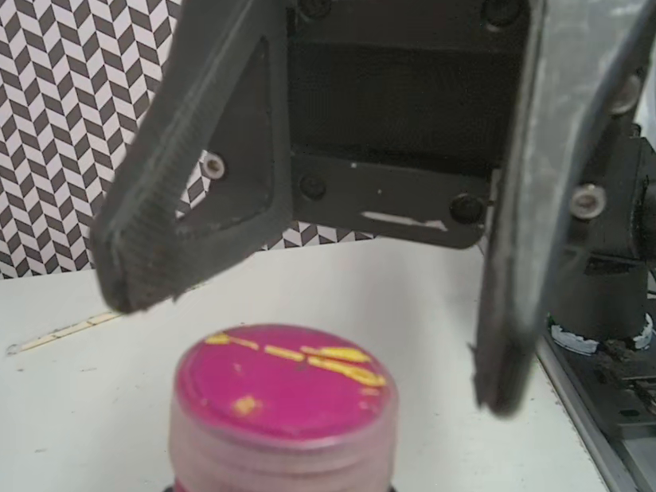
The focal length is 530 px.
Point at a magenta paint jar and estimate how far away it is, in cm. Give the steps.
Position in the image: (280, 392)
Edges: (176, 482), (389, 482)
Apparent span = 389 − 176 = 213 px
Real span ≈ 2.9 cm
Distance from the camera = focal length × real span / apparent span = 530 × 2.9 / 213 = 7.2 cm
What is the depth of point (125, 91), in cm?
69.1
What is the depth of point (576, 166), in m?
0.072
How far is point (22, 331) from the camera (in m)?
0.578
